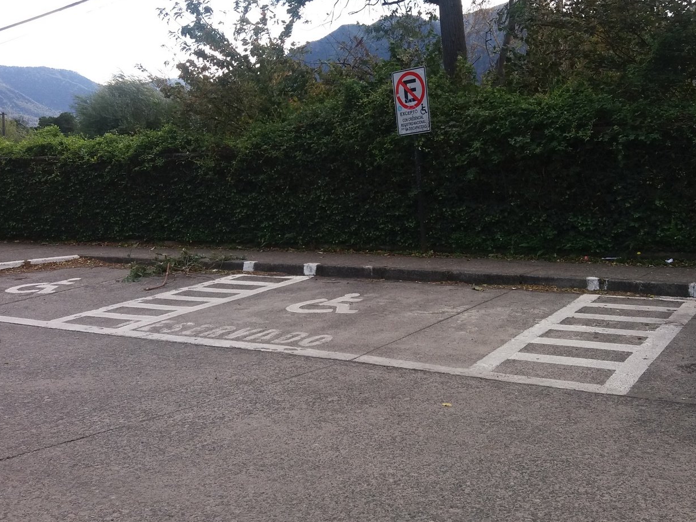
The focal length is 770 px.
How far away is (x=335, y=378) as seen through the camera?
6.25m

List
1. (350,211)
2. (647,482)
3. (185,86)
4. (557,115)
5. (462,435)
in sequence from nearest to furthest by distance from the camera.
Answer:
1. (647,482)
2. (462,435)
3. (557,115)
4. (350,211)
5. (185,86)

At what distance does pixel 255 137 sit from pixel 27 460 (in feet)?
33.3

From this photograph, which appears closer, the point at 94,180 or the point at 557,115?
the point at 557,115

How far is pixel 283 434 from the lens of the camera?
197 inches

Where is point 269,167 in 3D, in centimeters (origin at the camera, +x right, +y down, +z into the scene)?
(-144, -172, 1399)

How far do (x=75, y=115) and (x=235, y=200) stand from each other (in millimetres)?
41261

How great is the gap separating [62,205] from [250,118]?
4687 mm

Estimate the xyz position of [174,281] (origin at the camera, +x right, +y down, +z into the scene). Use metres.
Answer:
(-2.71, 0.33, 11.90)

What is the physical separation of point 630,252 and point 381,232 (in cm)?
400

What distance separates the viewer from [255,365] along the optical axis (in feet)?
22.2

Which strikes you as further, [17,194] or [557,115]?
[17,194]

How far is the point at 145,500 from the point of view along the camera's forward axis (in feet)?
13.3

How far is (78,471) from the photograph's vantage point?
14.7ft

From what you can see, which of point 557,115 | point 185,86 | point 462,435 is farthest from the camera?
point 185,86

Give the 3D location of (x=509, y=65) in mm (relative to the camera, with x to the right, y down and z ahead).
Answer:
(3288, -3987, 15623)

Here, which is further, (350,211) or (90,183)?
(90,183)

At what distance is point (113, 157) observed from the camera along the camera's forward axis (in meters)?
16.1

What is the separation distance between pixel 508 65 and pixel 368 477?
12.9m

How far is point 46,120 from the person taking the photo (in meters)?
57.5

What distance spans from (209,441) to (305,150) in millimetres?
9106

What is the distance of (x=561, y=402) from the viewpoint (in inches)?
217

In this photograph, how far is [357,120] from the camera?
1278 centimetres
